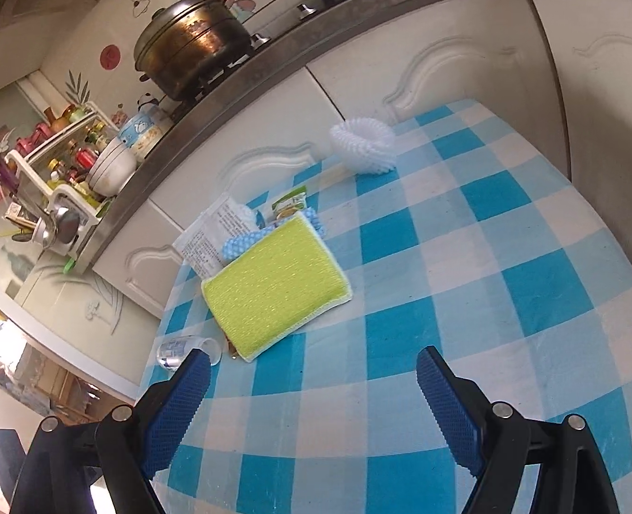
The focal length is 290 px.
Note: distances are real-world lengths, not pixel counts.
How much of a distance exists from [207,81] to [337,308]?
57.8 cm

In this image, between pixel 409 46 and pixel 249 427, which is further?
pixel 409 46

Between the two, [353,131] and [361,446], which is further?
[353,131]

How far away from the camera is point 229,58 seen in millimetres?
521

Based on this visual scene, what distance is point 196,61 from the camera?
1.569 ft

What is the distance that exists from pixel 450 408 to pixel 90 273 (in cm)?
103.9

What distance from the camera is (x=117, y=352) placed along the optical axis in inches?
29.61

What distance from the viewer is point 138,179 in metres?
0.477

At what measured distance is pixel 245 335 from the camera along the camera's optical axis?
0.841 ft

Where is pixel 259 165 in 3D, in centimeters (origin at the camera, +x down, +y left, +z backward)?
(-16.4, 10.0, -49.7)

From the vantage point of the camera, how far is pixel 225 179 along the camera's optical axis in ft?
1.686

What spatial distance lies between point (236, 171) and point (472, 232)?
1.374 ft

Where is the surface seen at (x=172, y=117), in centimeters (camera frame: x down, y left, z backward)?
(-48.5, 48.5, -82.7)

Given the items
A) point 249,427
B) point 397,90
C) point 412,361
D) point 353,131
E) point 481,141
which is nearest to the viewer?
point 412,361

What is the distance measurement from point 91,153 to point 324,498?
3.065ft

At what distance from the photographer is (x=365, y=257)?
10.75 inches

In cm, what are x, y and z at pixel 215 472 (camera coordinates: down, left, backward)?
(19.3, 9.2, -19.9)

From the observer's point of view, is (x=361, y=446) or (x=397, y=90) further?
(x=397, y=90)

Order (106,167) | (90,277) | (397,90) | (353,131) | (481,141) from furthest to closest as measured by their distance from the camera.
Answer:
(90,277) → (106,167) → (397,90) → (353,131) → (481,141)

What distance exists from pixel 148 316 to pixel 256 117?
82.1 cm

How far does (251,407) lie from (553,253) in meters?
0.279

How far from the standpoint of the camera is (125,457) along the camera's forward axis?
4.6 centimetres

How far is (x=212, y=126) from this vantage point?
0.426 meters
